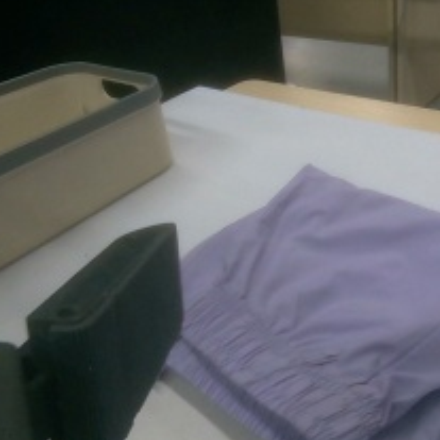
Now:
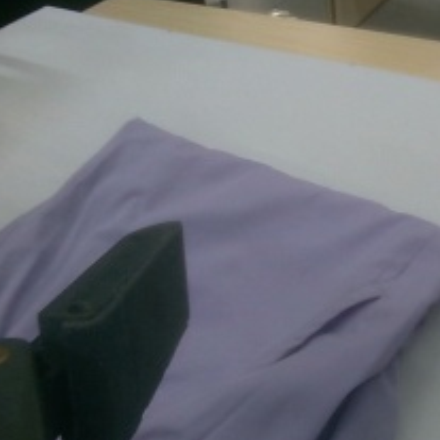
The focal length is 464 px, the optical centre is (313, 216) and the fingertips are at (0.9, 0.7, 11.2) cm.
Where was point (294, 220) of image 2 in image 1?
[437, 235]
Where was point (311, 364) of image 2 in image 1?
out of view
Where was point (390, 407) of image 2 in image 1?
out of view
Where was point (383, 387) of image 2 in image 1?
out of view
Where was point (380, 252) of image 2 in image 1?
out of view
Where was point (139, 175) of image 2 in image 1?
[318, 201]
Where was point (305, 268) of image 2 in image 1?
out of view
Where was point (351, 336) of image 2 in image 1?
out of view
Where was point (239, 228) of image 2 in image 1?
[396, 239]
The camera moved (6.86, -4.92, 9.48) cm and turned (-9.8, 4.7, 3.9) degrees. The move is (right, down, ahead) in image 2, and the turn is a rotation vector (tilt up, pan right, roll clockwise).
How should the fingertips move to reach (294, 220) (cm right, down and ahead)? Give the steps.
Match in image 1: (437, 235)
Lens distortion: small
With the camera's turn undone = (437, 235) rotated by (9.8, -4.7, -3.9) degrees = (396, 149)
Shift in x = 396 - 294 = 102 px
Pixels from centre = 396 - 313 = 83 px
Depth = (focal length · move right - pixels from centre · move ahead) / shift = (464 · 6.86 - 83 · 9.48) / 102 = (3183.04 - 786.84) / 102 = 2396.2 / 102 = 23.5 cm
Right of the camera = (x - centre x) · depth / focal length = (294 - 313) · 23.5 / 464 = -1.0 cm
Down from the camera = (y - centre y) · depth / focal length = (220 - 216) · 23.5 / 464 = 0.2 cm
From the fingertips = (right, down, depth) - fingertips = (-1.0, 0.2, 23.5) - (0.9, 0.7, 11.2) = (-1.9, -0.5, 12.3) cm
Is that point where the fingertips would close? no
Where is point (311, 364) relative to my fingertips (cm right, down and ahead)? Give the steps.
Match in image 1: out of view, so can't triangulate
Depth by eye ≈ 15.9 cm
Right of the camera = (x - centre x) · depth / focal length = (311 - 313) · 15.9 / 464 = -0.1 cm
Down from the camera = (y - centre y) · depth / focal length = (364 - 216) · 15.9 / 464 = 5.1 cm
From the fingertips = (right, down, depth) - fingertips = (-0.1, 5.1, 15.9) - (0.9, 0.7, 11.2) = (-1.0, 4.4, 4.7) cm
Is that point where the fingertips would close? no
